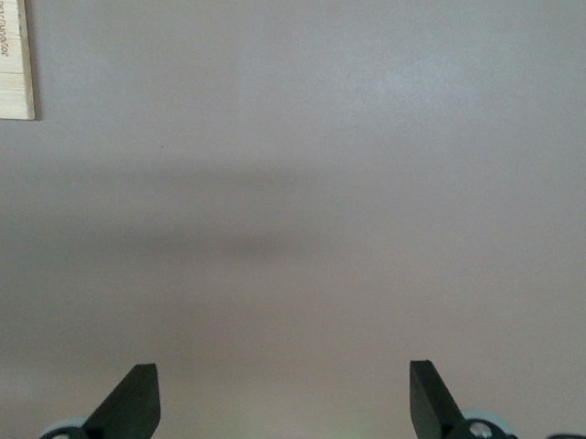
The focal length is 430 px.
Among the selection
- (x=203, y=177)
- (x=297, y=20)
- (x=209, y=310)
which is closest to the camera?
(x=297, y=20)

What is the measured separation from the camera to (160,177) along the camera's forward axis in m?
0.64

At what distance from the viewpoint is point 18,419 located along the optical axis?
2.496ft

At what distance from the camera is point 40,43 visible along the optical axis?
0.60 metres

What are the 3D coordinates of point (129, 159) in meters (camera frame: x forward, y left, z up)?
(0.635, 0.238, 0.088)

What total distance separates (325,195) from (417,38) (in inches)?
9.86

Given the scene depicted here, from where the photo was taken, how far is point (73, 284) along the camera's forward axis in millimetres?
690

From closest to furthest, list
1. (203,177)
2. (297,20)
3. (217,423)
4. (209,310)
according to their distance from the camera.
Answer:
(297,20) → (203,177) → (209,310) → (217,423)

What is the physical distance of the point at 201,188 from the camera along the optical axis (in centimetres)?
63.6

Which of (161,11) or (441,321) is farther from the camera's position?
(441,321)

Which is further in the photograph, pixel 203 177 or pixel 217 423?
pixel 217 423

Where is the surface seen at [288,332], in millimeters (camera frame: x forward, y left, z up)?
(681, 6, -179)

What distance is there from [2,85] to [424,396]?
27.31 inches

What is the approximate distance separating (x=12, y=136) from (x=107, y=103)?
153mm

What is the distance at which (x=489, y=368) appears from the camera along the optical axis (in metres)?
0.67

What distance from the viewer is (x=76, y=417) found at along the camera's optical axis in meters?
0.75

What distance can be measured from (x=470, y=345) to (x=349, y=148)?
0.37 metres

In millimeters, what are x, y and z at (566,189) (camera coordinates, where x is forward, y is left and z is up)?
(593, -396, 44)

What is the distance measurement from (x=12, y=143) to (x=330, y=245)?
19.34 inches

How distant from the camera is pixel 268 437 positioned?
73.2 cm

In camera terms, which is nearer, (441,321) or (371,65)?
(371,65)

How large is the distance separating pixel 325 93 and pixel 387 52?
101 millimetres

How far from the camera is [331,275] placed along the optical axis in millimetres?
653
